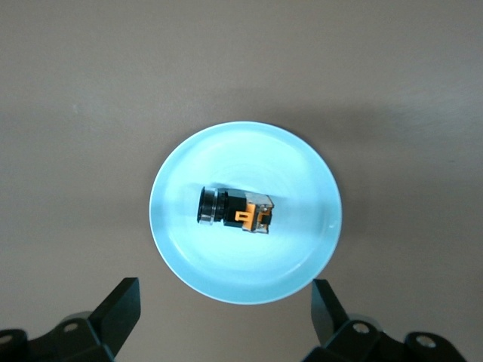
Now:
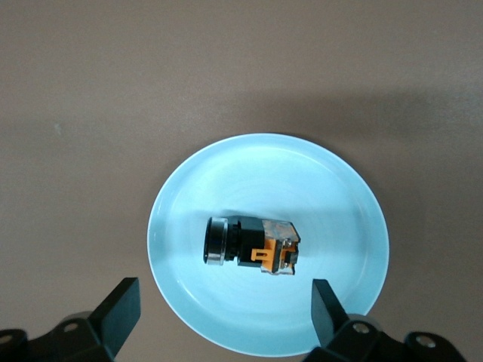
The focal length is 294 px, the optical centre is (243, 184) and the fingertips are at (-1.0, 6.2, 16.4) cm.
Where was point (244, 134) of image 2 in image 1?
[234, 121]
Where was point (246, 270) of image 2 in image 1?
[231, 229]
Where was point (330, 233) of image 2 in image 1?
[298, 205]
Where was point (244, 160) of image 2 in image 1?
[233, 142]
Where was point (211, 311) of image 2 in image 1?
[199, 268]
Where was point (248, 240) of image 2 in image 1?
[233, 204]
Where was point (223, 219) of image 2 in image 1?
[214, 188]
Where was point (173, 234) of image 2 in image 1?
[171, 202]
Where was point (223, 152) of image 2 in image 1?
[216, 135]
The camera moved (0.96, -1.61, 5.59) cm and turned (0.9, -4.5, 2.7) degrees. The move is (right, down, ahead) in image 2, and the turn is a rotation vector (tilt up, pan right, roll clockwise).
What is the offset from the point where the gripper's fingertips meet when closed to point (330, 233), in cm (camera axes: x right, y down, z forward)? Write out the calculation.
Match in image 1: (298, 205)
Lens distortion: small
Corrected for the turn = (298, 205) rotated by (-0.9, 4.5, -2.7) degrees = (323, 207)
Shift in y = 207 - 233 = -26 px
Pixels from centre = 207 - 184 = 23 px
Depth = (focal length * move down - pixels from centre * move ahead) / shift = (294 * (-1.61) - 23 * 5.59) / (-26) = (-473.34 - 128.57) / (-26) = -601.91 / (-26) = 23.2 cm
Right of the camera = (x - centre x) * depth / focal length = (330 - 243) * 23.2 / 294 = 6.9 cm
Down from the camera = (y - centre y) * depth / focal length = (233 - 184) * 23.2 / 294 = 3.9 cm
Offset = (right, down, depth) - fingertips = (6.9, 3.9, 23.2) - (-1.0, 6.2, 16.4) = (7.9, -2.3, 6.8) cm
If I closed now, would that point be between the fingertips? no
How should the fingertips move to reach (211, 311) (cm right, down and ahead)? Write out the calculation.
Match in image 1: (199, 268)
Lens distortion: small
Corrected for the turn = (199, 268) rotated by (-0.9, 4.5, -2.7) degrees = (226, 274)
Shift in y = 274 - 311 = -37 px
Pixels from centre = 274 - 184 = 90 px
Depth = (focal length * move down - pixels from centre * move ahead) / shift = (294 * (-1.61) - 90 * 5.59) / (-37) = (-473.34 - 503.1) / (-37) = -976.44 / (-37) = 26.4 cm
Right of the camera = (x - centre x) * depth / focal length = (211 - 243) * 26.4 / 294 = -2.9 cm
Down from the camera = (y - centre y) * depth / focal length = (311 - 184) * 26.4 / 294 = 11.4 cm
Offset = (right, down, depth) - fingertips = (-2.9, 11.4, 26.4) - (-1.0, 6.2, 16.4) = (-1.9, 5.2, 10.0) cm
If I closed now, would that point be between the fingertips? no
